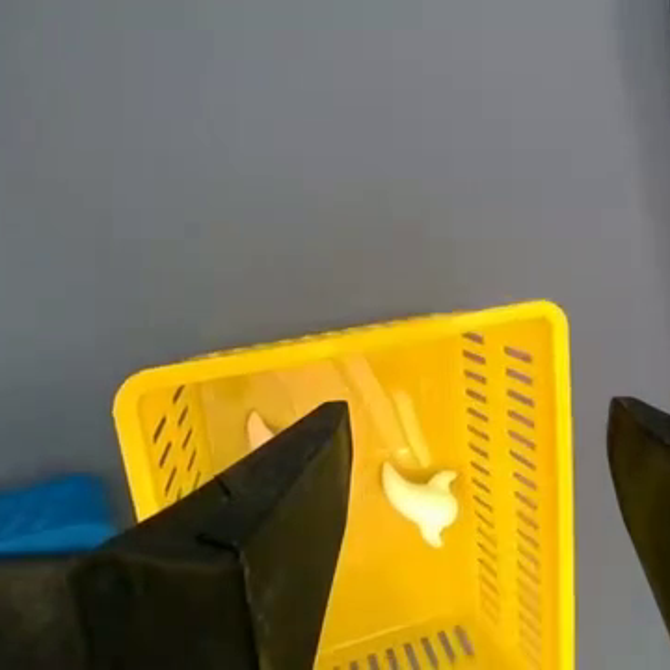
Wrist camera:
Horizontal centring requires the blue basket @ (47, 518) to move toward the right.
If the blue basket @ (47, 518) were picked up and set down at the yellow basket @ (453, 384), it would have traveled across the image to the right.
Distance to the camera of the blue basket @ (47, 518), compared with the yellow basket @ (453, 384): closer.
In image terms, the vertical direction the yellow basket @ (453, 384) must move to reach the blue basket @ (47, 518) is down.
